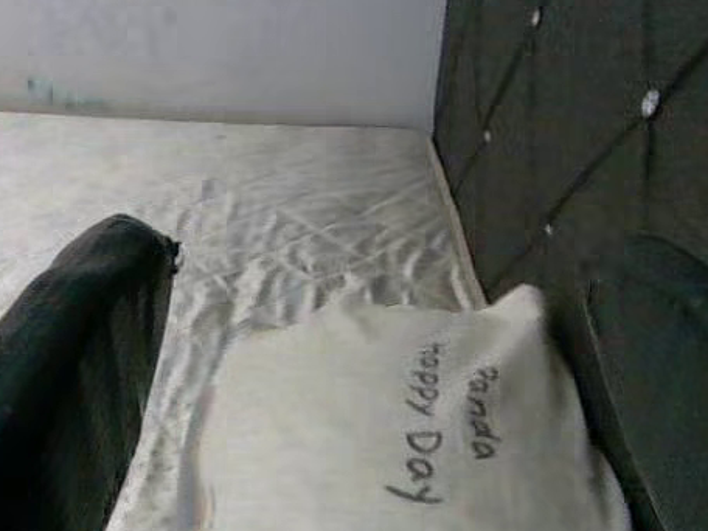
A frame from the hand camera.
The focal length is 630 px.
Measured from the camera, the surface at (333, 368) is 19.3 in away.
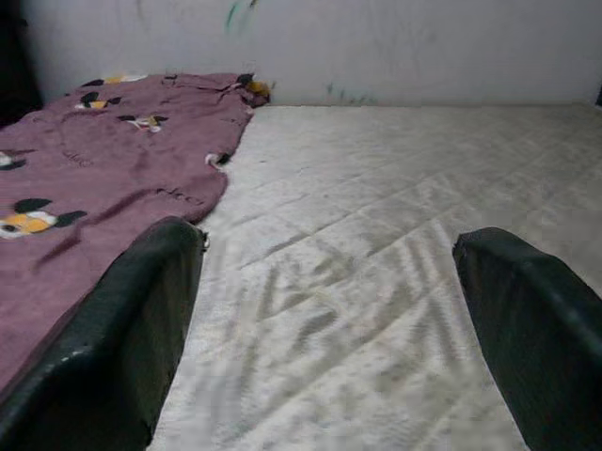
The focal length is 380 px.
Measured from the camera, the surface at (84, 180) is 26.9 in away.
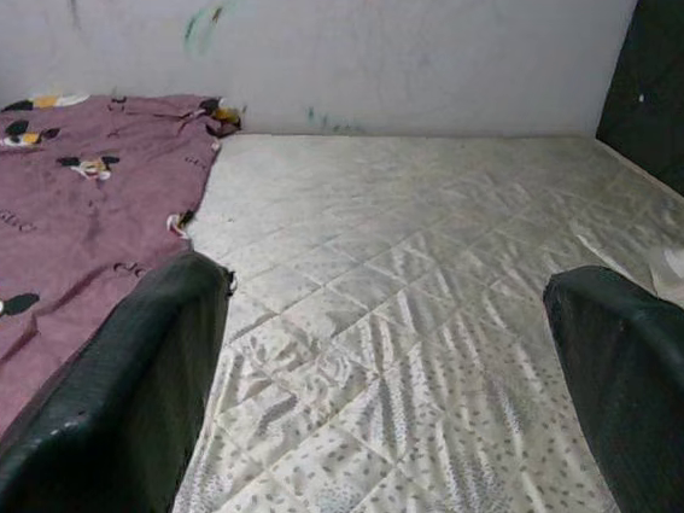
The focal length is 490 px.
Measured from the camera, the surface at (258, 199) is 40.4 in away.
